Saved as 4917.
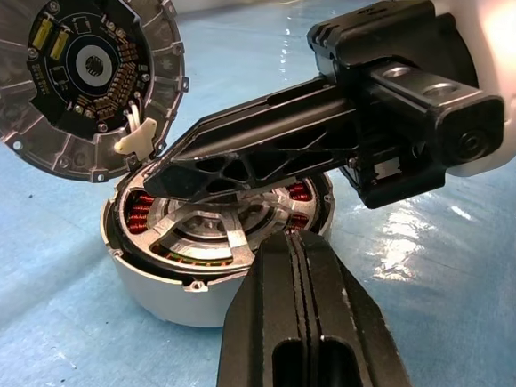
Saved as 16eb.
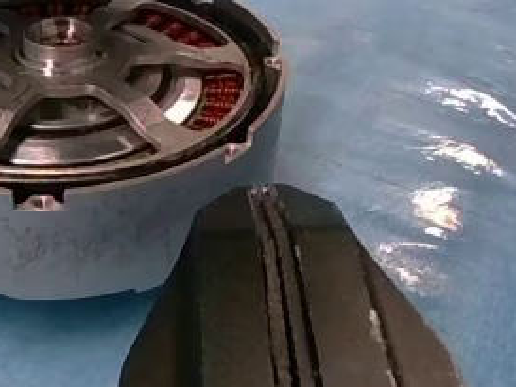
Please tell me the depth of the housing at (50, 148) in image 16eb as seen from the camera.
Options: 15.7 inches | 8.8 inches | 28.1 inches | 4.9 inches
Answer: 4.9 inches
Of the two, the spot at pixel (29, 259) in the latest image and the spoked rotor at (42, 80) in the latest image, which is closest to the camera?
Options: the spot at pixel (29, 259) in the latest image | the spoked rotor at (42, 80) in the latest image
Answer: the spot at pixel (29, 259) in the latest image
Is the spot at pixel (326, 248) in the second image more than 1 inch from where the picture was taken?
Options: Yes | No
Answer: Yes
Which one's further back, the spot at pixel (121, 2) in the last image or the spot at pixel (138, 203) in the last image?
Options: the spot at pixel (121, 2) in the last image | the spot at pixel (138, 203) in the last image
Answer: the spot at pixel (121, 2) in the last image
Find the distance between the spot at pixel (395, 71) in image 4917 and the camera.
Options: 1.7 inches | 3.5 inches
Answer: 3.5 inches
